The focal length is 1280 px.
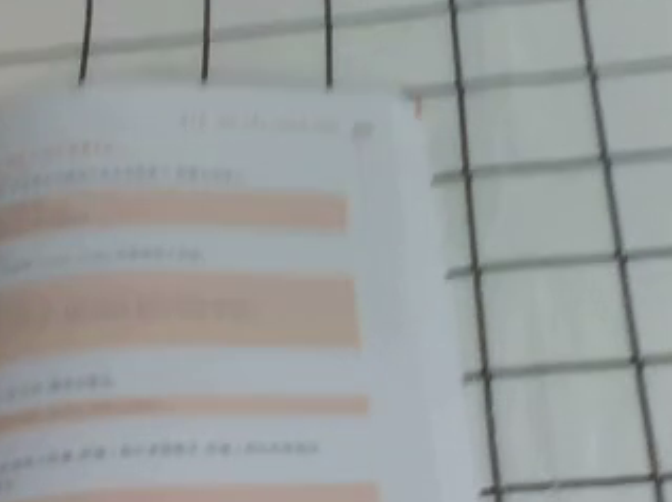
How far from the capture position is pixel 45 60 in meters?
0.514

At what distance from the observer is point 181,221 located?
45.1cm

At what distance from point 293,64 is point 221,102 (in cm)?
3.5

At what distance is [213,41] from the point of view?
1.663ft

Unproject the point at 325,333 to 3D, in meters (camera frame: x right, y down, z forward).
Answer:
(-0.004, 0.027, 0.420)

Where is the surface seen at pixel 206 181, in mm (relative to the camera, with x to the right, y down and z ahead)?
(-45, -25, 458)

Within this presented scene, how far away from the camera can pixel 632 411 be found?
39.8 cm

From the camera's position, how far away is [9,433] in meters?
0.420

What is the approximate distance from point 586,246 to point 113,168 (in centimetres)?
17.0

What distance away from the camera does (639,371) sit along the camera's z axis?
0.406 m

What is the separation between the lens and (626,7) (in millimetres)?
482

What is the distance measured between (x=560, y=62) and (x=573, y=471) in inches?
6.37

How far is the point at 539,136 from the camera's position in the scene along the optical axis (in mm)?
457

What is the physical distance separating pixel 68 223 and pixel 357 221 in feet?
0.333

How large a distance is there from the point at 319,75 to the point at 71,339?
13.7cm

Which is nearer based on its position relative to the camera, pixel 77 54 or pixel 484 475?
pixel 484 475

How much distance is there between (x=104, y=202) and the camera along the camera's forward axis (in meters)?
0.459

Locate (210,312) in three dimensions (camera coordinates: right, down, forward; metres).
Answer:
(-0.042, 0.021, 0.431)

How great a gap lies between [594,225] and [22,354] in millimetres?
197
